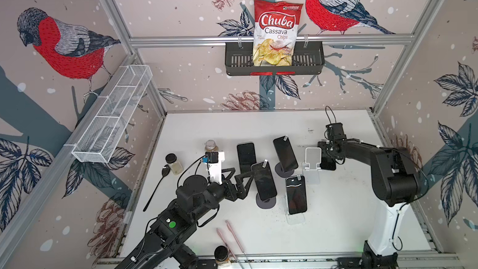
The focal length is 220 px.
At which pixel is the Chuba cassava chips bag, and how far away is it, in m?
(276, 25), 0.843 m
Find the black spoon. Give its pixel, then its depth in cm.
(165, 170), 99.0 cm
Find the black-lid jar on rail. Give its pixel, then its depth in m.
(221, 252), 0.701 m
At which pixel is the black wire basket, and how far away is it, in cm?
(308, 58), 95.9 cm
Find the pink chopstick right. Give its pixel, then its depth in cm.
(229, 230), 82.3 cm
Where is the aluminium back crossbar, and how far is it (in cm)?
(236, 40), 92.5 cm
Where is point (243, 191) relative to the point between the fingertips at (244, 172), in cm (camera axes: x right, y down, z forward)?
0.0, 3.6, -8.8
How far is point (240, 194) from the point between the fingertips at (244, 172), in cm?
9.8
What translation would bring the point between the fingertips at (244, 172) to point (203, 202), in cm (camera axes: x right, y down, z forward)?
-9.2, 4.5, -15.8
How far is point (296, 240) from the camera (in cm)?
82.0
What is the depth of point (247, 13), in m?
0.898
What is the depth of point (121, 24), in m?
0.879
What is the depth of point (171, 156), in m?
0.933
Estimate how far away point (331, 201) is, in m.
0.899
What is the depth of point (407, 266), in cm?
76.6
